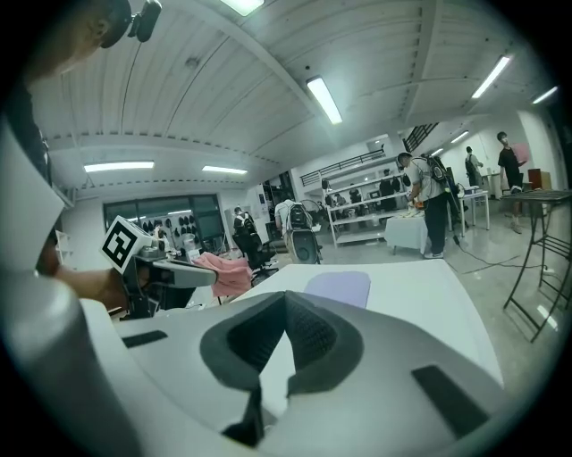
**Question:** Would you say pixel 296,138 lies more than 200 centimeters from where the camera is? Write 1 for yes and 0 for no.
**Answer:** 1

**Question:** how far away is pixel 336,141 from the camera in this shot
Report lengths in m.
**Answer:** 3.353 meters

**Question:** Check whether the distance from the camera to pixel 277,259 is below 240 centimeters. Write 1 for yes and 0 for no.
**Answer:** 0

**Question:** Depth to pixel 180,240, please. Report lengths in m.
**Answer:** 3.396 meters

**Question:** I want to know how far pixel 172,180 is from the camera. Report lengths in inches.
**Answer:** 116.5 inches

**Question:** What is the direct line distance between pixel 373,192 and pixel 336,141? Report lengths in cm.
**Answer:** 183.4 centimeters

